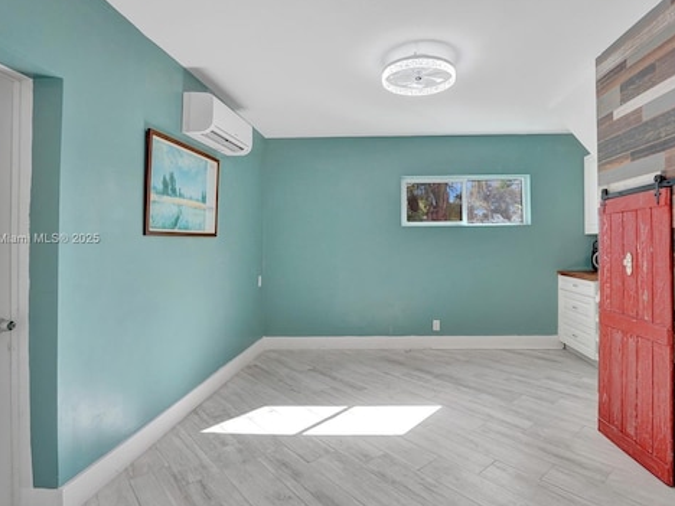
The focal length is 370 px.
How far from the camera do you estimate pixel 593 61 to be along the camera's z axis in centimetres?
237

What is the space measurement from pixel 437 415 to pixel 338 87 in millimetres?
2727

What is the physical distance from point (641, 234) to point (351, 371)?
277 centimetres

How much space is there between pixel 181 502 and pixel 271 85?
284 cm

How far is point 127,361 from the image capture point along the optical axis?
2345 millimetres

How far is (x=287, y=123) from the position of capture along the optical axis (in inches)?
160

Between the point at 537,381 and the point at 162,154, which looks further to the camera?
the point at 537,381

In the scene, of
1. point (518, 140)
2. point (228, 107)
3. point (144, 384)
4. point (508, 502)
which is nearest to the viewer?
point (508, 502)

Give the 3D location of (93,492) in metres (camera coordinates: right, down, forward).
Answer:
(-1.23, 1.22, 2.09)

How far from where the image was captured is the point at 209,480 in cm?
215

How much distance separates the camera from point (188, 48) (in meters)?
2.52

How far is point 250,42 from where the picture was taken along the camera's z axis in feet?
7.83

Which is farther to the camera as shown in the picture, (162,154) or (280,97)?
(280,97)

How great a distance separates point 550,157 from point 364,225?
2.42 m

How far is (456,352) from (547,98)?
113 inches

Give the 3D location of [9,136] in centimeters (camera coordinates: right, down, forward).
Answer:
(-151, -55, 187)

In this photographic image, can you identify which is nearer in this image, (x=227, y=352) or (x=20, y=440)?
(x=20, y=440)

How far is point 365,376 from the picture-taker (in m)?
3.61

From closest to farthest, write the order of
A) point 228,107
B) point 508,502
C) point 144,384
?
point 508,502
point 144,384
point 228,107

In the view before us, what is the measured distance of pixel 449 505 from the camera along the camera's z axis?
1816 mm

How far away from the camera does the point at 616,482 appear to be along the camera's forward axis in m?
1.86

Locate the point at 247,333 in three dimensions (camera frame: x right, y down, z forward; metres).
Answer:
(-0.95, 0.87, 4.19)

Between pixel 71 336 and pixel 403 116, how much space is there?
320 centimetres
